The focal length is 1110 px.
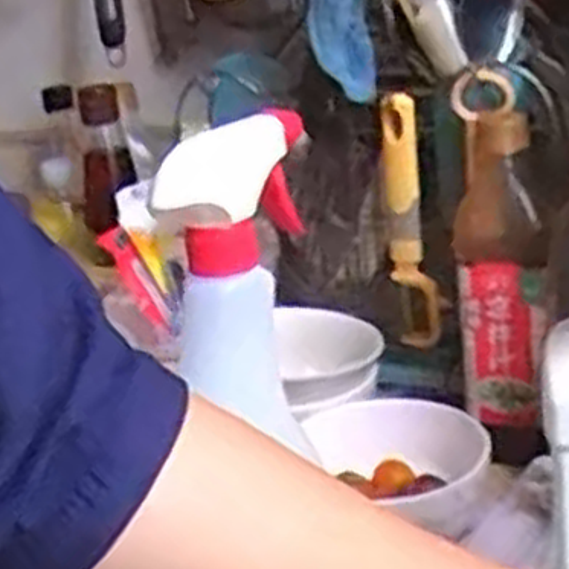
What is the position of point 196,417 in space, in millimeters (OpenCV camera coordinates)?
(-30, 44, 373)

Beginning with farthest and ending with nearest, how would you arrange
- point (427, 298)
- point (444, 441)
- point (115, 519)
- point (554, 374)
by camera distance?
point (427, 298) > point (444, 441) > point (554, 374) > point (115, 519)

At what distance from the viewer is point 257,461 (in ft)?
1.214

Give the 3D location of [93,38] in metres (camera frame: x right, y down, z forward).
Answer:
(-0.188, -0.243, 1.085)

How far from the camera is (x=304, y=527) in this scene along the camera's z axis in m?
0.361

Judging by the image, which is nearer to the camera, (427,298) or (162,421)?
(162,421)

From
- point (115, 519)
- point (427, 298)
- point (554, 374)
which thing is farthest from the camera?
point (427, 298)

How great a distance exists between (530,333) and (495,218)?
8.4cm

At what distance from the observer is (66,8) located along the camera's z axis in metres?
1.095

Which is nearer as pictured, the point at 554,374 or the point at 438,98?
the point at 554,374

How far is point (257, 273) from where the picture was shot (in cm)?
51.0

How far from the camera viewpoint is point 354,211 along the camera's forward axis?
2.785 feet

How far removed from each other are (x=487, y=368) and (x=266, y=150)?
339 millimetres

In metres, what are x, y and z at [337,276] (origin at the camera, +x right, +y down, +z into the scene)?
(0.042, -0.006, 0.884)

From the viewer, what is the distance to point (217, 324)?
0.511 meters

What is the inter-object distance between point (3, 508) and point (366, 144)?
54.5 centimetres

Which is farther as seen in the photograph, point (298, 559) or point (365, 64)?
point (365, 64)

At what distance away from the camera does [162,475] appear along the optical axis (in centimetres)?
35.9

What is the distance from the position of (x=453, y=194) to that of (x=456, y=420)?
177 mm

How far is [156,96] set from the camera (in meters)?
1.097

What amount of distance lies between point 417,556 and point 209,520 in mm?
66

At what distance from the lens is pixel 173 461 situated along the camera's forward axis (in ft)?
1.188

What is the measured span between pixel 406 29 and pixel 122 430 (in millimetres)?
498
